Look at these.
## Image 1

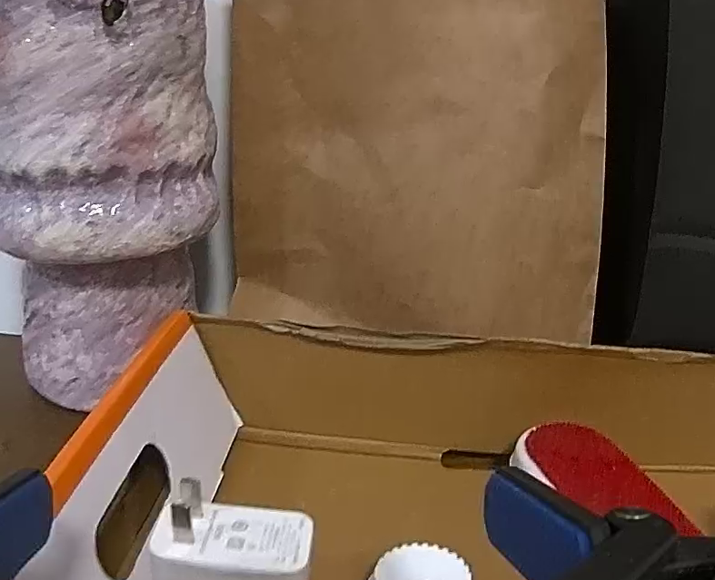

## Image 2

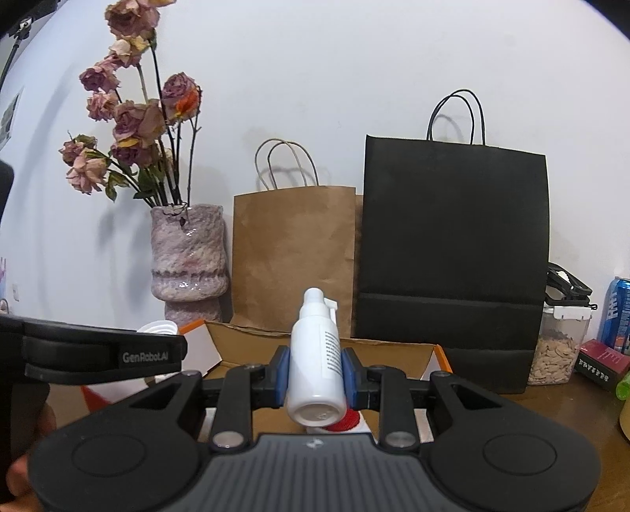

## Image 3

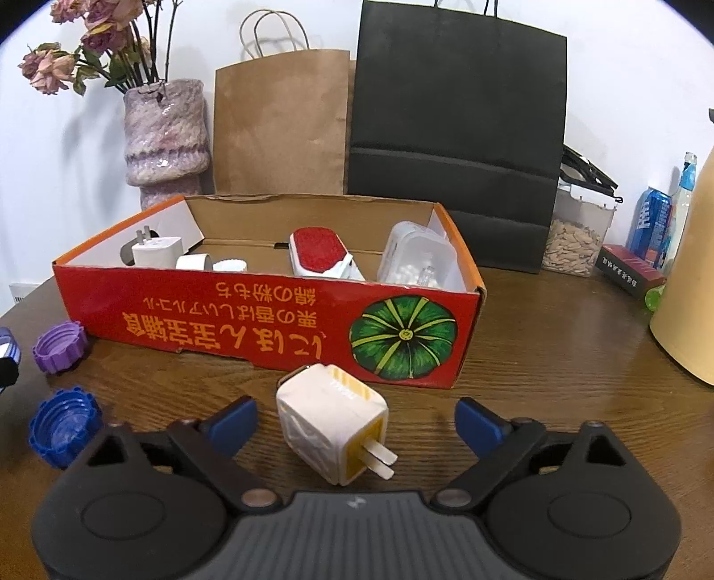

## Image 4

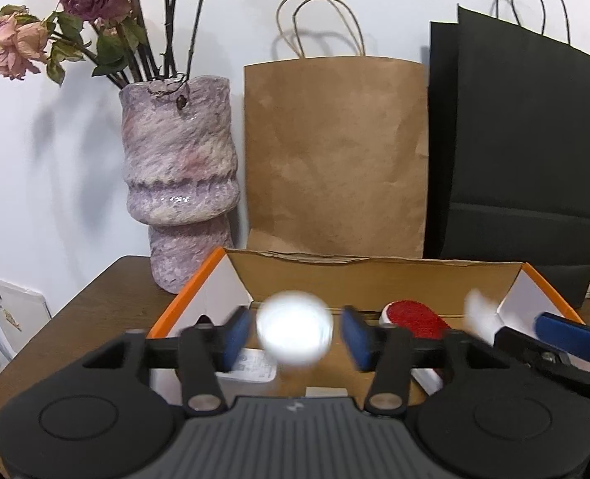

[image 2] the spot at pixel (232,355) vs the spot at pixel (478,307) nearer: The spot at pixel (478,307).
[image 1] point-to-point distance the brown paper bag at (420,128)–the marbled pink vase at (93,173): 0.162 m.
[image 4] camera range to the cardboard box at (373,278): 0.296 m.
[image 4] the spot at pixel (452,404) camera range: 0.055 m.
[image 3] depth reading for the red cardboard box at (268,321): 0.186 m.
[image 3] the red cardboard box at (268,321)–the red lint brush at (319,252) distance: 0.135 m.
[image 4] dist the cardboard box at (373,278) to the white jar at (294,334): 0.176 m.
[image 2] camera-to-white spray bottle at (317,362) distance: 0.121 m.
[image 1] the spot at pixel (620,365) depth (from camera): 0.313 m.
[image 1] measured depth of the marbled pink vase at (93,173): 0.291 m.
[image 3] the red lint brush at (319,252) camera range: 0.303 m.
